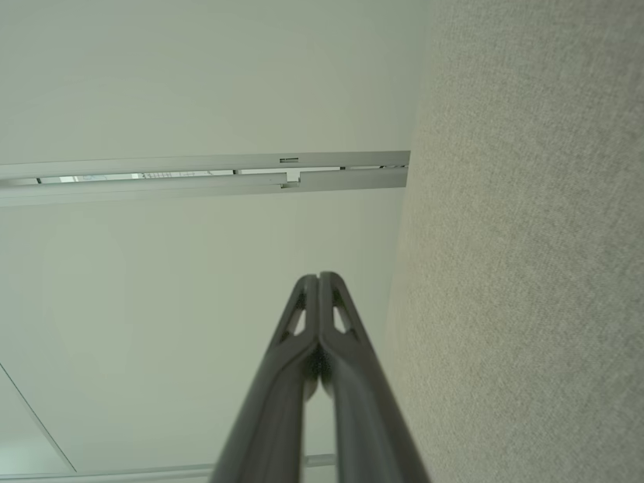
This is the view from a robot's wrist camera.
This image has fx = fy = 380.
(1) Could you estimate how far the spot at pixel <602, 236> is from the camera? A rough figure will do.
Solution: 6 inches
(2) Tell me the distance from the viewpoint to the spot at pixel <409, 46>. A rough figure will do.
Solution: 26 inches
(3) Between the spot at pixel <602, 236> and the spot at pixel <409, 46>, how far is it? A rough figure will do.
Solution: 24 inches
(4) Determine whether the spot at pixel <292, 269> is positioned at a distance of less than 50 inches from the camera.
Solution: Yes
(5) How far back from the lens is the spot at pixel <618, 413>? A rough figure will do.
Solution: 6 inches
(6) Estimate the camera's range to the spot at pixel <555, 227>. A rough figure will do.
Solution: 7 inches
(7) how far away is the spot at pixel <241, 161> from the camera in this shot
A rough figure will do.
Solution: 28 inches
